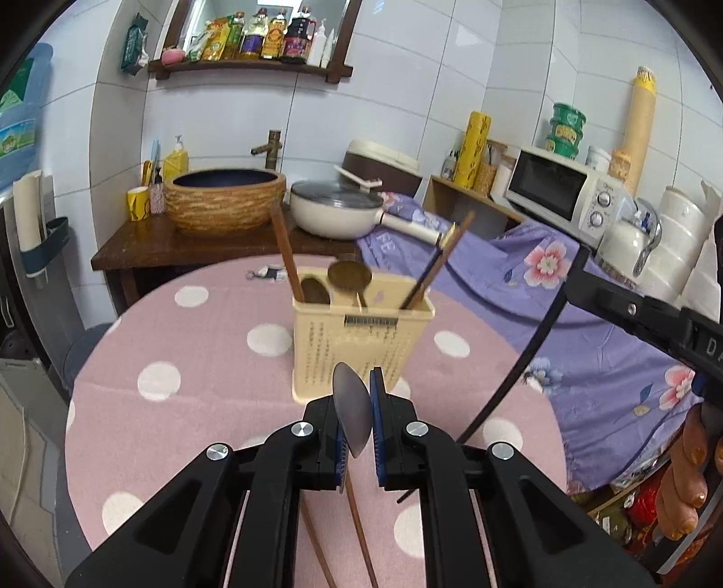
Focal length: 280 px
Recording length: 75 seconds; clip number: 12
Q: i need the depth for the pink dotted round table at 190,344
A: Maybe 0.361 m.
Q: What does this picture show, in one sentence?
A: It shows a gripper facing a utensil container on a polka-dotted table in a cluttered kitchen.
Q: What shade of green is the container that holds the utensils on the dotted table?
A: The container isn't green; it is cream or pale yellow.
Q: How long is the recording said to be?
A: 75 seconds
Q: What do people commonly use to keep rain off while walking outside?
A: An umbrella
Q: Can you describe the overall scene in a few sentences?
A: This is a kitchen-like room with tiled walls, seen past the black jaws of a gripper. A round table with a pink, white-dotted covering holds a cream-coloured container of utensils. Behind it are various kitchen items and a shelf of bottles on the wall.
